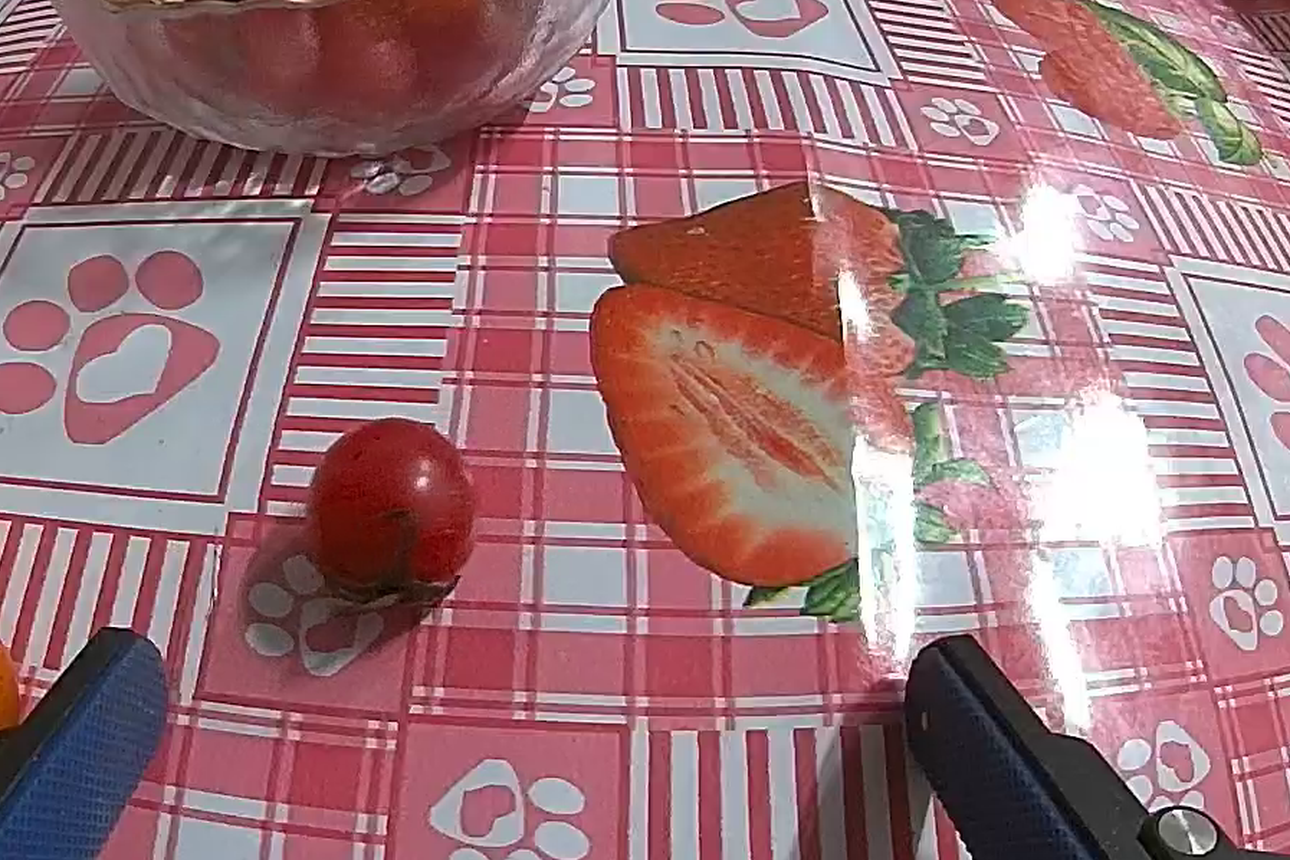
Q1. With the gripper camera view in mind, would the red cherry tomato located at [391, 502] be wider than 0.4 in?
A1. yes

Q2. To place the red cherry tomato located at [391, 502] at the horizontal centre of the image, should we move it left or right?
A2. right

